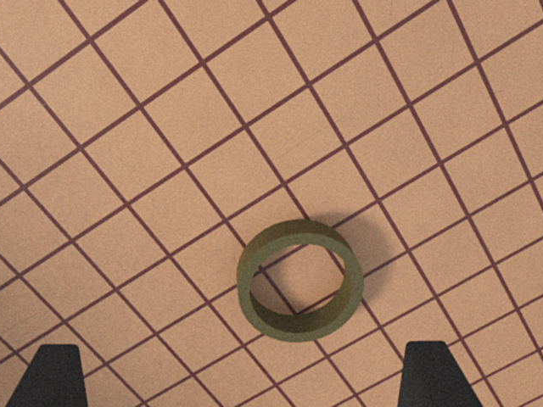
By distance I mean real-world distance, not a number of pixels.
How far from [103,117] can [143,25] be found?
2.59 inches

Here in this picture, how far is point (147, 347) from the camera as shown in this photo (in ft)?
1.338

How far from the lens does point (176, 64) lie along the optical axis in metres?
0.327

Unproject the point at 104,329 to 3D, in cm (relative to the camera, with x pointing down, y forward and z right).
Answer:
(10.0, 39.7, -13.3)

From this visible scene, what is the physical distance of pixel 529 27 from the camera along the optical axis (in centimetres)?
34.5

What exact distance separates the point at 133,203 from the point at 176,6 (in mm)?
137

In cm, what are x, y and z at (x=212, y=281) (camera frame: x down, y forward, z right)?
(6.1, 39.1, -4.6)

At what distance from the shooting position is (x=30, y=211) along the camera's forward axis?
0.353 m

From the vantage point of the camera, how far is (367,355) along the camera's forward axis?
43.5 centimetres

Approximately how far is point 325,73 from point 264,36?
47 mm

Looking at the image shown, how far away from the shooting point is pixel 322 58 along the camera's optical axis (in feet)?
1.105

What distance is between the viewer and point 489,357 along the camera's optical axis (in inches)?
17.68

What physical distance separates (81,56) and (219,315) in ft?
0.713

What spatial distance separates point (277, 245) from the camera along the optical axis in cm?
35.8

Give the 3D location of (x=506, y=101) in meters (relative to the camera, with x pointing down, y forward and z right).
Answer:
(-0.071, 0.362, 0.162)

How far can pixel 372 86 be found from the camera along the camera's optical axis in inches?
13.67

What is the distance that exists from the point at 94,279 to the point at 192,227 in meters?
0.086
